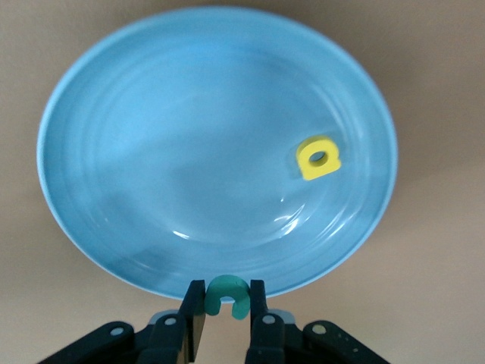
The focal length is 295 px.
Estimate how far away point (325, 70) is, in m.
0.14
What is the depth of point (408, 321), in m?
0.31
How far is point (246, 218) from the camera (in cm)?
19.9
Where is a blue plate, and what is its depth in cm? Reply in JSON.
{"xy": [152, 151], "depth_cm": 16.8}
